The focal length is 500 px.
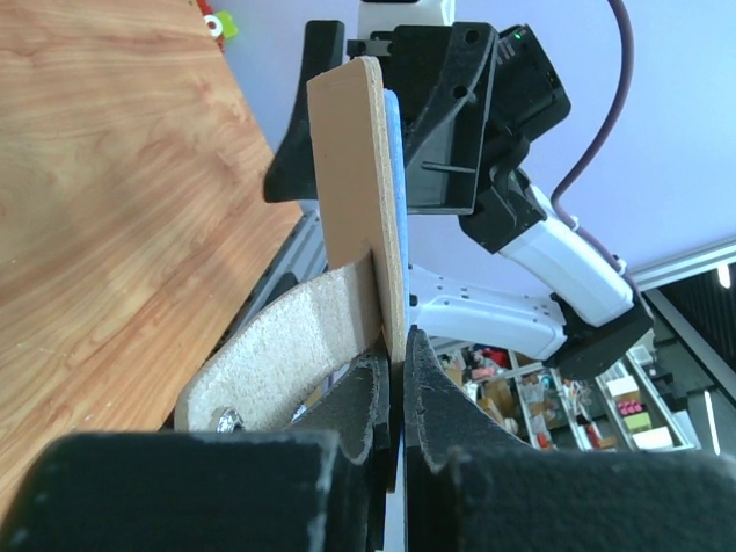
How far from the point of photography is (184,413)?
0.082 m

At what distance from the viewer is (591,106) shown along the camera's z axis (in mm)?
693

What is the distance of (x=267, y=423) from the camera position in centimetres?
9.6

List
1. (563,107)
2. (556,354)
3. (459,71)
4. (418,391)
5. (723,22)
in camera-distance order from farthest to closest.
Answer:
(723,22) → (556,354) → (563,107) → (459,71) → (418,391)

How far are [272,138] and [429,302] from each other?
16.14 inches

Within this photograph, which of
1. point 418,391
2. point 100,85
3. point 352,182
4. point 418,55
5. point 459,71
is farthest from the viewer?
point 100,85

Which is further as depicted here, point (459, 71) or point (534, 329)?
point (534, 329)

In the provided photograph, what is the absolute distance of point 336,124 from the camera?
0.389 ft

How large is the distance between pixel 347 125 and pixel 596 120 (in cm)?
70.0

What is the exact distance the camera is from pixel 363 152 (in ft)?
0.371

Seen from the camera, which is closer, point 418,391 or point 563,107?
point 418,391

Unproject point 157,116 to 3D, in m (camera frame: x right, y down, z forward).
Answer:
(-0.194, -0.147, 0.476)

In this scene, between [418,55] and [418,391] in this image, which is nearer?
[418,391]

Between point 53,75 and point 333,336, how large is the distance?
14.71 inches

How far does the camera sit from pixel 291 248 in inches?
26.54

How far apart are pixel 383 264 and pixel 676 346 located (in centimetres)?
541.0

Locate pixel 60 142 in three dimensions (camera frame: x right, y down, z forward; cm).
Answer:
(-20.9, -9.2, 35.5)

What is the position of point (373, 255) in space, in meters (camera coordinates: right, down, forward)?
(0.002, -0.005, 0.116)

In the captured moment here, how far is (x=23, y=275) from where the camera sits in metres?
0.295

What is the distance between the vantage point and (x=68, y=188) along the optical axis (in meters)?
0.347

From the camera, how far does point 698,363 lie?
14.526 feet

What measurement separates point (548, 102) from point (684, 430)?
4.860 m

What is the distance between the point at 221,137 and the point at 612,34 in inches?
20.64
